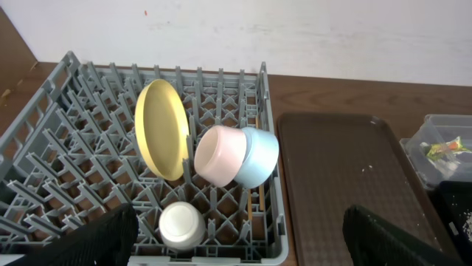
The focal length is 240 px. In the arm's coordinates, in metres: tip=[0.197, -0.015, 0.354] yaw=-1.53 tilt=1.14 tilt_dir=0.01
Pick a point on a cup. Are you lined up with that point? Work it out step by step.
Cup: at (220, 152)
Going straight down, the gripper lands: below the image
Offset right in the image ≈ -0.008 m
Offset up in the image ≈ 0.195 m
Image right, in the arm's axes = (cos(yaw), sin(yaw)) = (cos(-1.53), sin(-1.53)) = (0.041, -0.999)
Image up, in the arm's axes = (-sin(yaw), cos(yaw)) = (0.999, 0.041)
Move = offset right · image right + offset up · image up = -0.008 · (0.041, -0.999) + 0.195 · (0.999, 0.041) = (0.194, 0.016) m
New position = tip + move = (0.197, -0.015) + (0.194, 0.016) = (0.391, 0.001) m
Length of the move = √(0.194² + 0.016²) = 0.195 m
Lined up (within 0.02 m)? 0.195 ≥ 0.02, so no
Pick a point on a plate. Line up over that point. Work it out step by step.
Plate: at (161, 124)
Going straight down, the gripper lands: below the image
Offset right in the image ≈ -0.121 m
Offset up in the image ≈ 0.260 m
Image right, in the arm's axes = (cos(yaw), sin(yaw)) = (cos(-1.53), sin(-1.53)) = (0.041, -0.999)
Image up, in the arm's axes = (-sin(yaw), cos(yaw)) = (0.999, 0.041)
Move = offset right · image right + offset up · image up = -0.121 · (0.041, -0.999) + 0.260 · (0.999, 0.041) = (0.255, 0.132) m
New position = tip + move = (0.197, -0.015) + (0.255, 0.132) = (0.452, 0.117) m
Length of the move = √(0.255² + 0.132²) = 0.287 m
Already lined up (within 0.02 m)? 0.287 ≥ 0.02, so no
